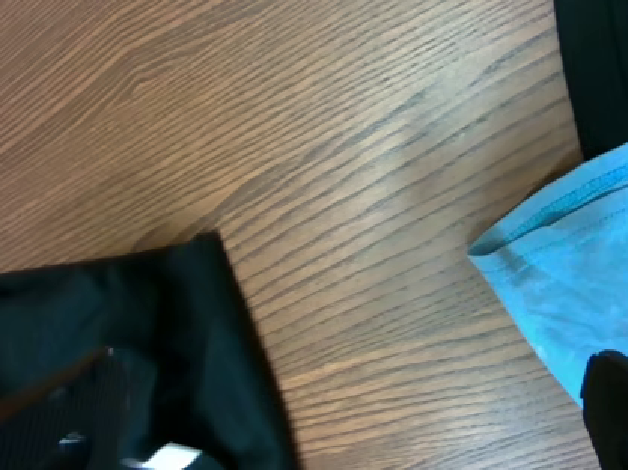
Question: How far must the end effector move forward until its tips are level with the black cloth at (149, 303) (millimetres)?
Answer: 180

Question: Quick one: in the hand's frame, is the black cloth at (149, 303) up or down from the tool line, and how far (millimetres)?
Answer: 119 down

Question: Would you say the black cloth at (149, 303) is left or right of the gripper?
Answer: left

